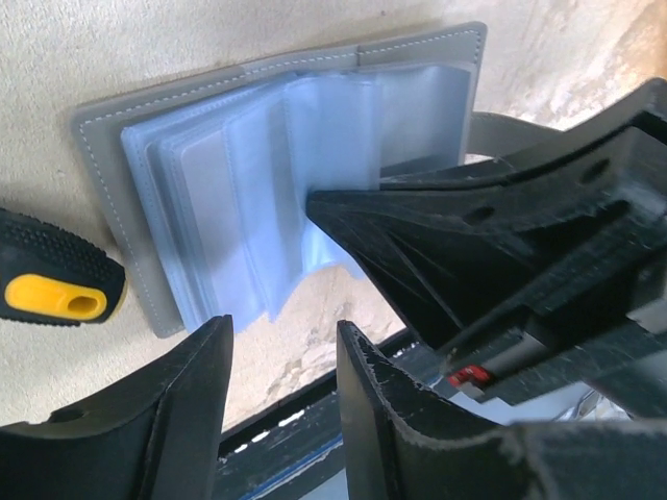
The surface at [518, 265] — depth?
Approximately 13.2 centimeters.
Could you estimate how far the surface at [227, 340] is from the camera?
Approximately 13.1 centimeters.
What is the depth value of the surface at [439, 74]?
Approximately 17.5 centimeters.
